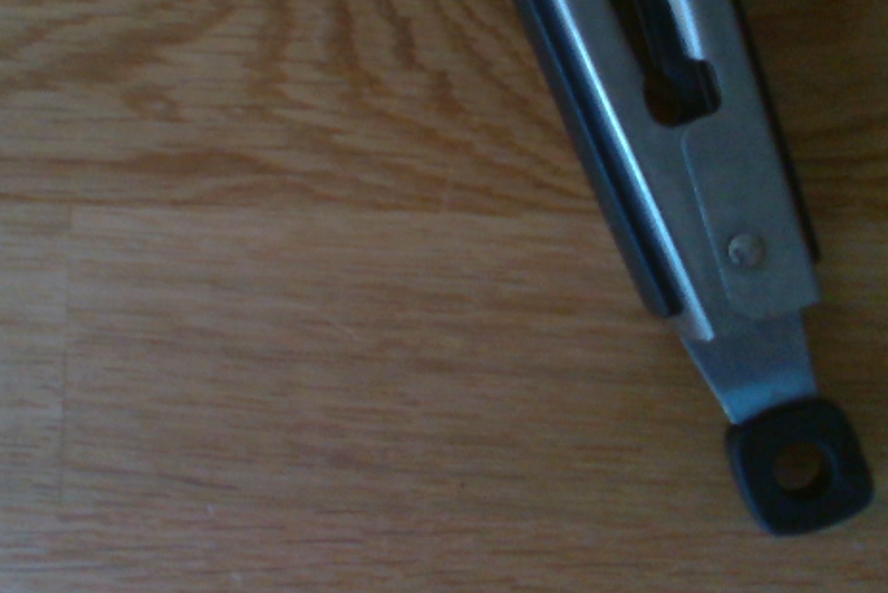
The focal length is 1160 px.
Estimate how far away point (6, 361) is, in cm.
20.6
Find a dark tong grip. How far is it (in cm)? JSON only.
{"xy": [837, 492], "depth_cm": 19.4}
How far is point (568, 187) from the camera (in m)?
0.205
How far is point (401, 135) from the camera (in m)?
0.205
